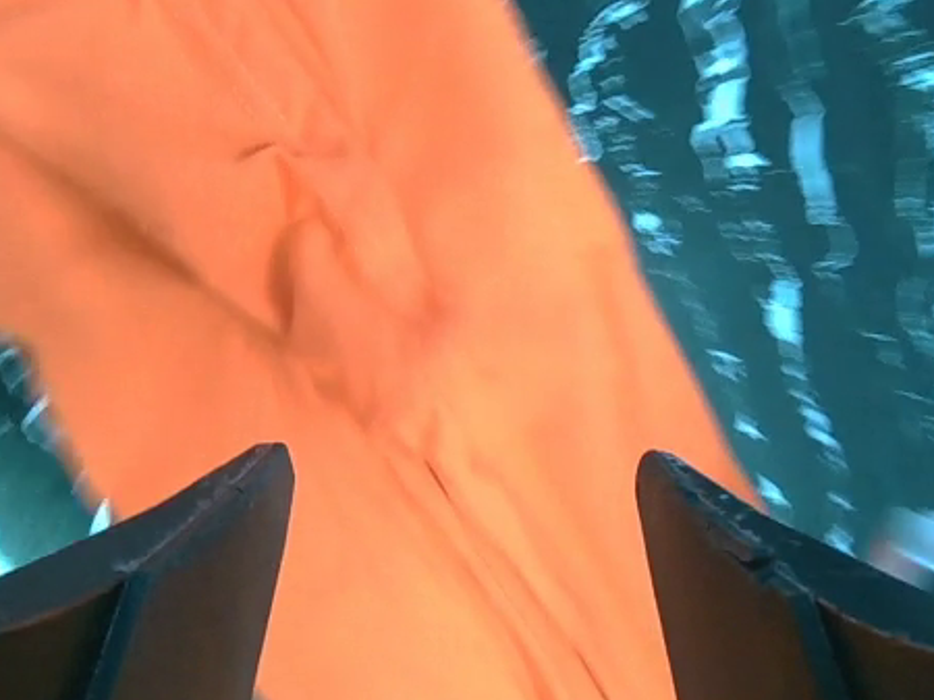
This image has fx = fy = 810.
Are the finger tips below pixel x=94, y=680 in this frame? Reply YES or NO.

NO.

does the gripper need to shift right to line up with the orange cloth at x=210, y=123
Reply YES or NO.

NO.

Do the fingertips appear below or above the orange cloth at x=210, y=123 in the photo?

Below.

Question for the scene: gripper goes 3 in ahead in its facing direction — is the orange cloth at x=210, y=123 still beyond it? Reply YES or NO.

YES.

